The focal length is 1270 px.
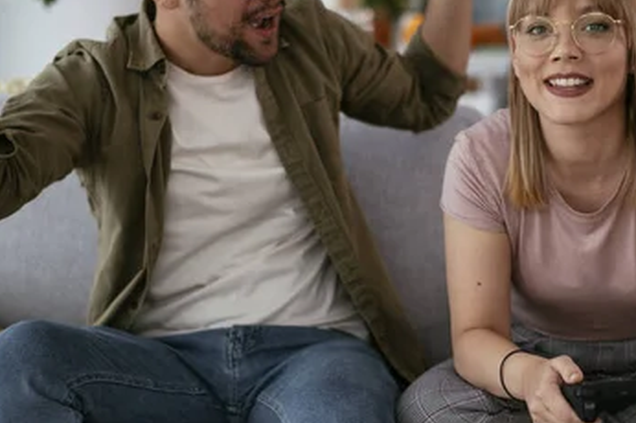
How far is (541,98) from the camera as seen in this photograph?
1.72 meters

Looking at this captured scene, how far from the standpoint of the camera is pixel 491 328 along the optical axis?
1.72 metres

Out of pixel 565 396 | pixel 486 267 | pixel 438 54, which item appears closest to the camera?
pixel 565 396

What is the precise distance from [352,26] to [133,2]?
1605 mm

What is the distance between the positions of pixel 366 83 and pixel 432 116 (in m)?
0.13

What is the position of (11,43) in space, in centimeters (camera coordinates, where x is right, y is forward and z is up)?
(-85, 360, 47)

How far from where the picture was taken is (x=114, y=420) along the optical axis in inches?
67.1

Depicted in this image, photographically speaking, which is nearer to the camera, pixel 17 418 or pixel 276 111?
pixel 17 418

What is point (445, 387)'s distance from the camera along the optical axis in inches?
67.3

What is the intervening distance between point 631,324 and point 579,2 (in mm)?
458

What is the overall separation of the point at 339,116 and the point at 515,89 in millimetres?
378

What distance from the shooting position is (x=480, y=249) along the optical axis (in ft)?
5.69

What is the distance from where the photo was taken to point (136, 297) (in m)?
1.89

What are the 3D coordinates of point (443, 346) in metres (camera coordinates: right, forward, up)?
(0.21, 2.13, -0.23)

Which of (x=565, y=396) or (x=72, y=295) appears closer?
(x=565, y=396)

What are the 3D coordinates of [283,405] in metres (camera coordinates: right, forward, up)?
(-0.04, 1.72, -0.26)

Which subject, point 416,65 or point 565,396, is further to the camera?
point 416,65

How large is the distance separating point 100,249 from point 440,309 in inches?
22.5

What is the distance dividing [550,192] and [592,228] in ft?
0.26

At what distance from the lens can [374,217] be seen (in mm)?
2168

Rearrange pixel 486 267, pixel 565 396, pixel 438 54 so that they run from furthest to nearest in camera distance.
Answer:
pixel 438 54 > pixel 486 267 > pixel 565 396

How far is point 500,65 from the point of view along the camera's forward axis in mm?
4162

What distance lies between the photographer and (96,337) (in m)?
1.75
